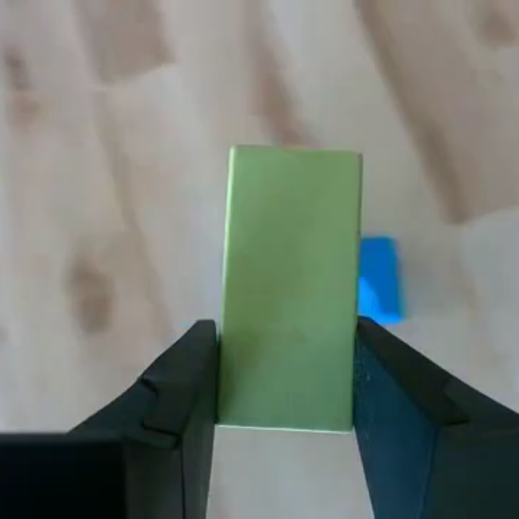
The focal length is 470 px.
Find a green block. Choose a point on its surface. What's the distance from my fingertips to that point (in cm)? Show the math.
Where the fingertips would meet: pixel (283, 345), depth ≈ 11.0 cm
Green block: pixel (296, 188), depth ≈ 9.8 cm
Forward = object depth - fingertip depth = 9.8 - 11.0 = -1.2 cm
Right of the fingertips ≈ 0.2 cm
Down from the fingertips ≈ -3.5 cm
Distance = √(forward² + right² + down²) = √((-1.2)² + 0.2² + (-3.5)²) = 3.7 cm
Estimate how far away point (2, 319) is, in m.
0.21
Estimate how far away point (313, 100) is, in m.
0.21
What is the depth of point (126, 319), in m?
0.20
